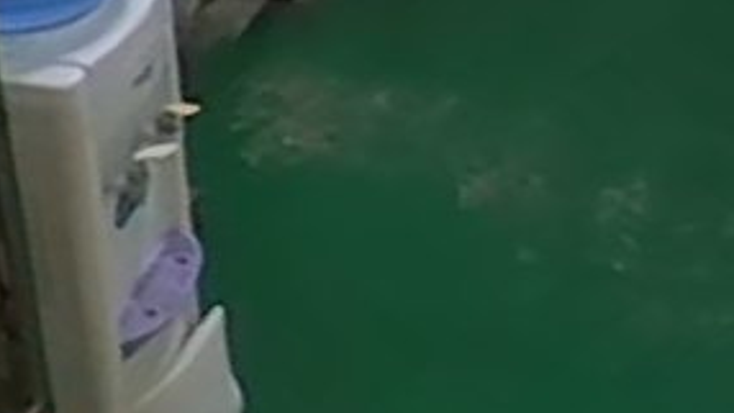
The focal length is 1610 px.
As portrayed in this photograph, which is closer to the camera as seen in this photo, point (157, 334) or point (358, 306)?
point (157, 334)

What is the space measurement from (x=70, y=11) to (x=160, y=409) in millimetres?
451

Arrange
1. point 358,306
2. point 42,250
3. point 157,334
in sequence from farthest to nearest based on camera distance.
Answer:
point 358,306
point 157,334
point 42,250

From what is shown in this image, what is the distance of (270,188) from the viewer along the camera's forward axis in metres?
2.081

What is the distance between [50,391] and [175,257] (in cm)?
22.8

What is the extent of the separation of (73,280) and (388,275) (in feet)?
1.913

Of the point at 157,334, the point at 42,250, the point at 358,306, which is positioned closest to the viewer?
the point at 42,250

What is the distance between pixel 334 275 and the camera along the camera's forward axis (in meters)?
2.057

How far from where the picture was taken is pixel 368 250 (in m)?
2.049

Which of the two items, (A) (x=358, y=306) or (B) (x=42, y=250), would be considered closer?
(B) (x=42, y=250)

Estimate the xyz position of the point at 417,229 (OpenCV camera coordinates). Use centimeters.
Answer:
(6.2, 2.9, 202.8)

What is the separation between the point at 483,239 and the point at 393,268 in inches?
4.89

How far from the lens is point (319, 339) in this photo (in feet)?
6.719

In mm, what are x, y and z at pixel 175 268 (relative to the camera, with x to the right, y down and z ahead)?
(-202, 65, 1698)

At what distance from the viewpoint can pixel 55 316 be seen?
1.522 m

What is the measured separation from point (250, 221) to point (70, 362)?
56.4cm

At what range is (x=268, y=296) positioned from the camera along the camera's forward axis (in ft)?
6.762

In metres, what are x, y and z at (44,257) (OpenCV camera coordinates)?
(-0.303, 0.049, 1.499)

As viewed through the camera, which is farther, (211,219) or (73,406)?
(211,219)

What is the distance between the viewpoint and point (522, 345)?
189.3 centimetres

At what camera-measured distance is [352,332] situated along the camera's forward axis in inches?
80.15

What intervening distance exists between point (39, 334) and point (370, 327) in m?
0.595

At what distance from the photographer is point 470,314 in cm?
196.1
